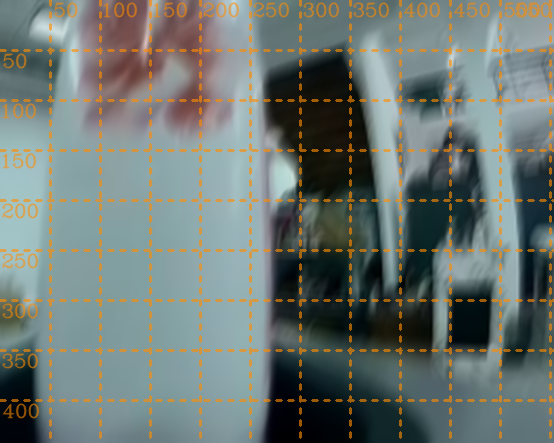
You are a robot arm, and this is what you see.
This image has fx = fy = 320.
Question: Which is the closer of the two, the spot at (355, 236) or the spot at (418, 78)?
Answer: That would be the spot at (355, 236).

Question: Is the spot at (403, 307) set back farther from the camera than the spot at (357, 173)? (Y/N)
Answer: N

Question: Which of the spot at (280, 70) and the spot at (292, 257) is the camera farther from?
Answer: The spot at (280, 70) is the farther one.

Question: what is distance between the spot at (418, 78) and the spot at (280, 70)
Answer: Roughly 5.62 m in a straight line.

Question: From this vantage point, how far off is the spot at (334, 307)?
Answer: That's 2.69 m.

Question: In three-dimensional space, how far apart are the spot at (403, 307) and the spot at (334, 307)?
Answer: Approximately 0.56 m.

